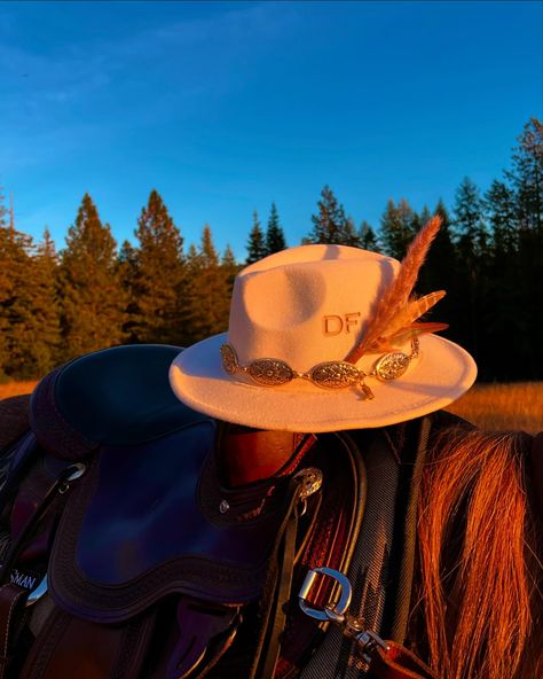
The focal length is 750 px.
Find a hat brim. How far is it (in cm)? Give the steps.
Pixel: (316, 402)
Opposite edges: (174, 392), (472, 383)
Apparent size = sqrt((472 - 174)**2 + (392 - 383)**2) = 298 px
Real size ~ 33.3 cm
Distance = focal length * real size / apparent size = 750 * 33.3 / 298 = 83.8 cm
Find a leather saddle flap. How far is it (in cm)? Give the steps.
Pixel: (157, 531)
Opposite edges: (52, 554), (283, 501)
Apparent size = sqrt((283 - 52)**2 + (554 - 501)**2) = 237 px
Real size ~ 30.2 cm
Distance = focal length * real size / apparent size = 750 * 30.2 / 237 = 95.6 cm
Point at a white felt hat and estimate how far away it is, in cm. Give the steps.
Pixel: (307, 337)
Opposite edges: (186, 349), (470, 356)
Apparent size = sqrt((470 - 186)**2 + (356 - 349)**2) = 284 px
Real size ~ 32.0 cm
Distance = focal length * real size / apparent size = 750 * 32.0 / 284 = 84.5 cm
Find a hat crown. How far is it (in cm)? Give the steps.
Pixel: (306, 303)
Opposite edges: (228, 337), (398, 264)
Apparent size = sqrt((398 - 228)**2 + (337 - 264)**2) = 185 px
Real size ~ 20.8 cm
Distance = focal length * real size / apparent size = 750 * 20.8 / 185 = 84.3 cm
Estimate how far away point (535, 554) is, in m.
0.782
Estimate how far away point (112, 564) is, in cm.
95.6
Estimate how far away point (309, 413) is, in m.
0.807
